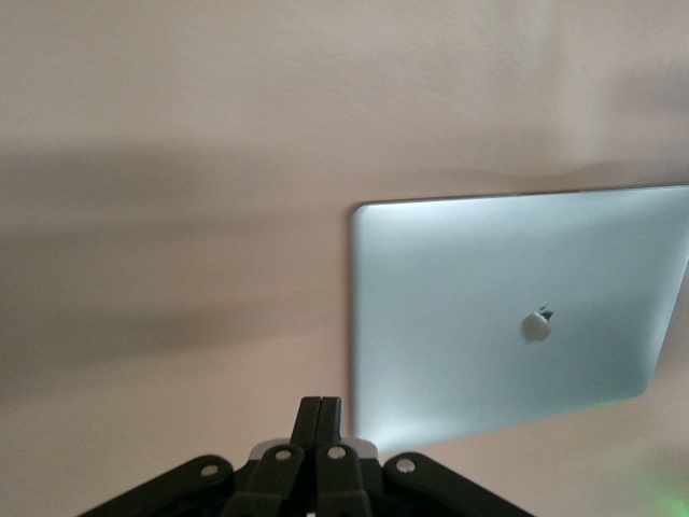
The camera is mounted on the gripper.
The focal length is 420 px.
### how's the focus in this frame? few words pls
a bit soft and grainy

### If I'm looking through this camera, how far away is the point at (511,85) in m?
0.278

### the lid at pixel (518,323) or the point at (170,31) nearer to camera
point at (170,31)

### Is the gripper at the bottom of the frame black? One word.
Yes

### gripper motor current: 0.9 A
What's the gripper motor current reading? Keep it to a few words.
0.9 A

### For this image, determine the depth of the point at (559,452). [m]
0.430

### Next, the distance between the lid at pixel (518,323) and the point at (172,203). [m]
0.278

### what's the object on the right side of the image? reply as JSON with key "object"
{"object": "laptop"}

